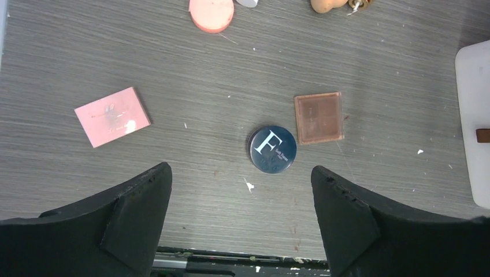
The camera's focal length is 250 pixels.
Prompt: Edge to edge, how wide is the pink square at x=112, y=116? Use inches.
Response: 2.0 in.

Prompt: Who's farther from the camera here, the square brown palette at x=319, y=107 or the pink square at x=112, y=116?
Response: The square brown palette.

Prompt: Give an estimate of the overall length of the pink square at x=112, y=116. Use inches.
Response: 2.9 in.

